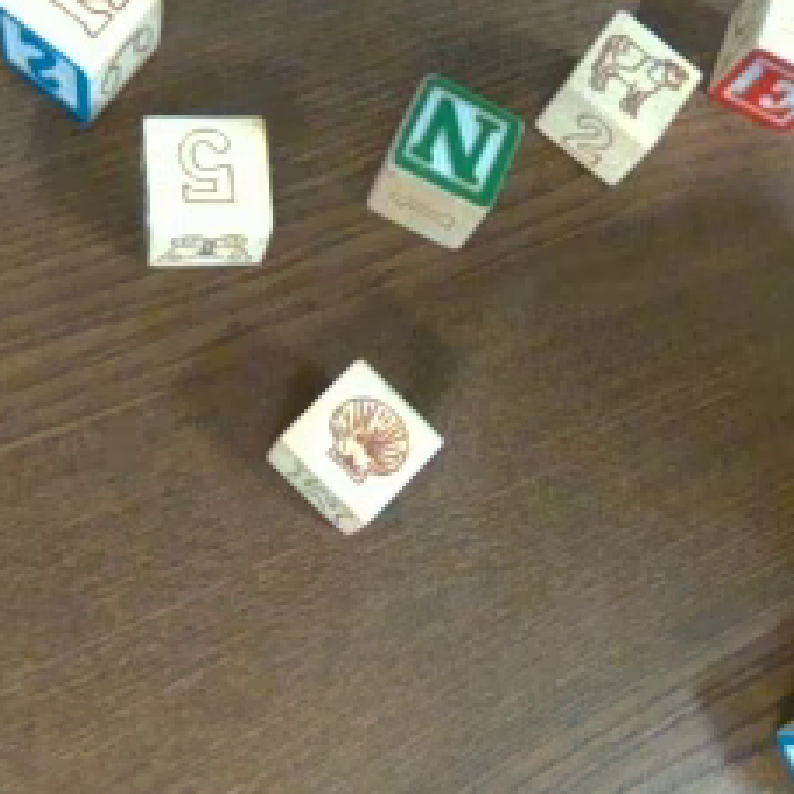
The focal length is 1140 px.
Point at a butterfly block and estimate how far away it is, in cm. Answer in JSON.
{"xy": [358, 445], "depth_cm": 28.2}
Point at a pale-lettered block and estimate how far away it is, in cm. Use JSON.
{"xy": [78, 1], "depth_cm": 28.2}
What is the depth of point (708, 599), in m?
0.331
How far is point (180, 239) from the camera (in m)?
0.285
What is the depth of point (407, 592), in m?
0.309
